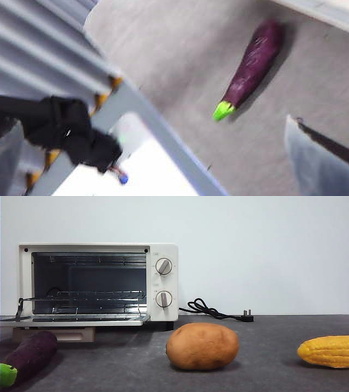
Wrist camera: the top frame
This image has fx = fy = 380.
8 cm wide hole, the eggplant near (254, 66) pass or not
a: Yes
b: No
a
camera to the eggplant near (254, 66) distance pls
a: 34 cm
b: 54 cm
b
